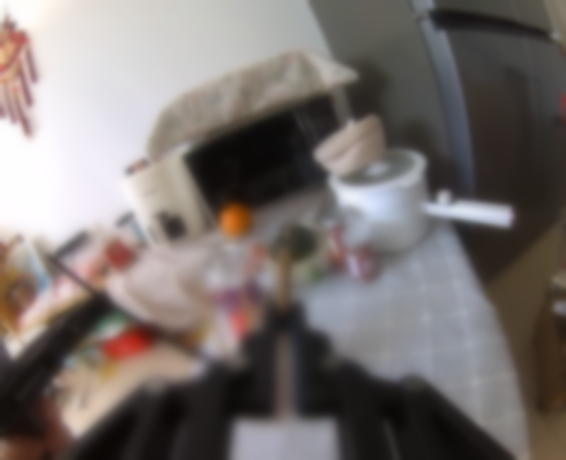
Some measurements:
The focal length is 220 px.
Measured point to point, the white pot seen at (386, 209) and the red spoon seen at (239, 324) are 36.8cm apart.
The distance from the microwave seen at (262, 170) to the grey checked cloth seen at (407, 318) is 54.4cm.
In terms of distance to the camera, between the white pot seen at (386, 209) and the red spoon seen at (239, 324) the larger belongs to the white pot.
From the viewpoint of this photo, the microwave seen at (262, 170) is 73.5cm away.
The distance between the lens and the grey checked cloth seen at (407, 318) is 43.0cm.
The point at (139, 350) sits 103.5cm from the camera.
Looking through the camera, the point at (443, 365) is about 32.0cm away.
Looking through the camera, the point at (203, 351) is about 54.2cm away.
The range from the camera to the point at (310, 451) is 28.7cm.
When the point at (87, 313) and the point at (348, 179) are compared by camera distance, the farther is the point at (348, 179).
